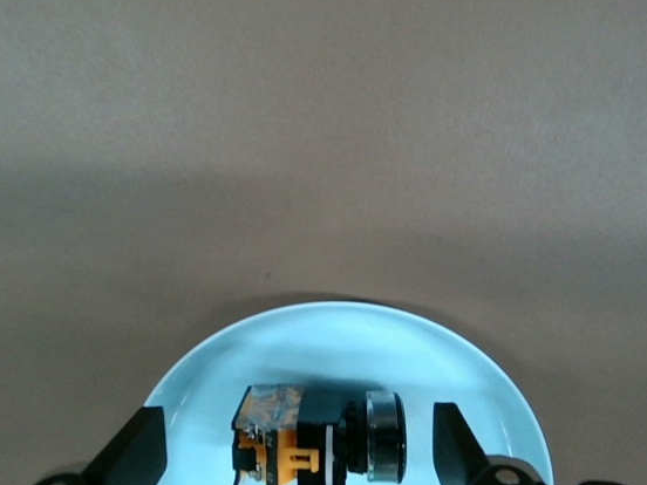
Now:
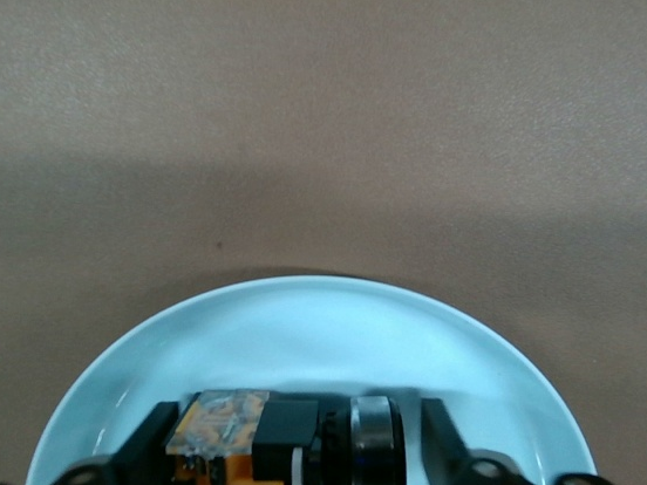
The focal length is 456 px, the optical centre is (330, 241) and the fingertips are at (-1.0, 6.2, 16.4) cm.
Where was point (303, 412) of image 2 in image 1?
[331, 401]
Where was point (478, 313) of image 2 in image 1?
[463, 329]
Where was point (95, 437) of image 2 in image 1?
[170, 418]
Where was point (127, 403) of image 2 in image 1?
[193, 395]
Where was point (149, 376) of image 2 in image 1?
[210, 376]
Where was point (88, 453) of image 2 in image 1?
[165, 430]
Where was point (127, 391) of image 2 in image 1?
[193, 387]
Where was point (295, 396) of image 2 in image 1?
[322, 389]
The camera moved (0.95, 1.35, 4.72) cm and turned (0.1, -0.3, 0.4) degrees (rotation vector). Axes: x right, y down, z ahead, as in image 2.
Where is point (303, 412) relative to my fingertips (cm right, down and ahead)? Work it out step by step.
In image 1: (331, 401)
Lens distortion: small
Without the rotation = (331, 401) rotated by (-0.1, 0.3, -0.4) degrees = (335, 402)
Shift in x = 335 − 303 = 32 px
Pixels from centre = 335 − 330 = 5 px
Depth = (focal length × move right − pixels from centre × move ahead) / shift = (456 × 0.95 − 5 × 4.72) / 32 = (433.2 − 23.6) / 32 = 409.6 / 32 = 12.8 cm
Right of the camera = (x − centre x) × depth / focal length = (303 − 330) × 12.8 / 456 = -0.8 cm
Down from the camera = (y − centre y) × depth / focal length = (412 − 241) × 12.8 / 456 = 4.8 cm
Offset = (right, down, depth) − fingertips = (-0.8, 4.8, 12.8) − (-1.0, 6.2, 16.4) = (0.2, -1.4, -3.6) cm
Would the fingertips close on that exact spot? maybe
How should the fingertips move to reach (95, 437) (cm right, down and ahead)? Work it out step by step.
In image 1: (170, 418)
Lens distortion: small
Without the rotation = (170, 418) rotated by (-0.1, 0.3, -0.4) degrees = (174, 420)
Shift in x = 174 − 95 = 79 px
Pixels from centre = 174 − 330 = -156 px
Depth = (focal length × move right − pixels from centre × move ahead) / shift = (456 × 0.95 − (-156) × 4.72) / 79 = (433.2 − (-736.32)) / 79 = 1169.52 / 79 = 14.8 cm
Right of the camera = (x − centre x) × depth / focal length = (95 − 330) × 14.8 / 456 = -7.6 cm
Down from the camera = (y − centre y) × depth / focal length = (437 − 241) × 14.8 / 456 = 6.4 cm
Offset = (right, down, depth) − fingertips = (-7.6, 6.4, 14.8) − (-1.0, 6.2, 16.4) = (-6.6, 0.2, -1.6) cm
Would the fingertips close on that exact spot? no
